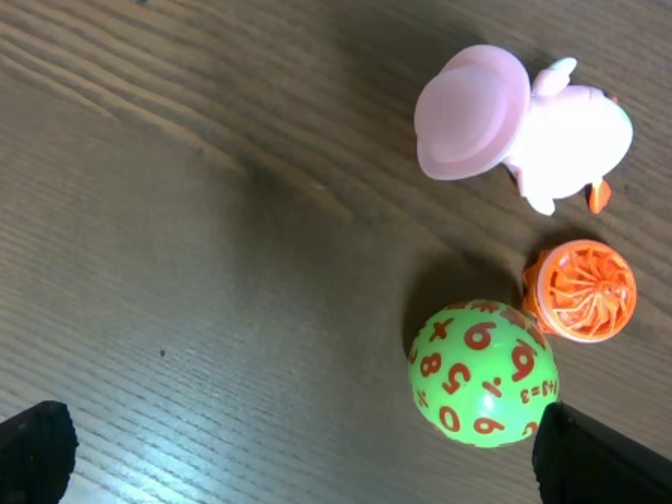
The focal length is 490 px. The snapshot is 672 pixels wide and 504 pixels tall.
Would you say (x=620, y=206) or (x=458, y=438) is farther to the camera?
(x=620, y=206)

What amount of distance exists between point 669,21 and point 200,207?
0.298 metres

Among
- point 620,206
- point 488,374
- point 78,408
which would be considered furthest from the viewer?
point 620,206

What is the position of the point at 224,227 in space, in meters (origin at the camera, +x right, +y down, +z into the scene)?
(-0.060, -0.013, 0.254)

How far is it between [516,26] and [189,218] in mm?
217

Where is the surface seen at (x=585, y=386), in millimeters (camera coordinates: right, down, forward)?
(136, 74, 277)

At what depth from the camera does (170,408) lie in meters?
0.241

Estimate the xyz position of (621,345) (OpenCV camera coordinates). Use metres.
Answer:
(0.158, 0.052, 0.282)

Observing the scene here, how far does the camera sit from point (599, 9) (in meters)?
0.301

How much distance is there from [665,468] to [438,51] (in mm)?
256

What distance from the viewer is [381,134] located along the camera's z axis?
0.894 feet

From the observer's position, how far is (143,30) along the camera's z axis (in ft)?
0.844

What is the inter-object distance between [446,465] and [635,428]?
10.9 cm

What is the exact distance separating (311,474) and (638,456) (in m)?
0.203

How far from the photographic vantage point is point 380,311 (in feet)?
0.862

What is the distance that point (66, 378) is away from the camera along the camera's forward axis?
234mm

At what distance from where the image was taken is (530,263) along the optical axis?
0.914ft

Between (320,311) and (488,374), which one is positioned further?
(320,311)

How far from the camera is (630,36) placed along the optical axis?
0.302m

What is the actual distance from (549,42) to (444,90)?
10.3 cm

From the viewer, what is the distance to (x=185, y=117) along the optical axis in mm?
256

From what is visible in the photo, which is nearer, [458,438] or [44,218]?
[458,438]

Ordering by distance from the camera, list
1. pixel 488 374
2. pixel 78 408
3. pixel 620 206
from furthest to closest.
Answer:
pixel 620 206
pixel 78 408
pixel 488 374
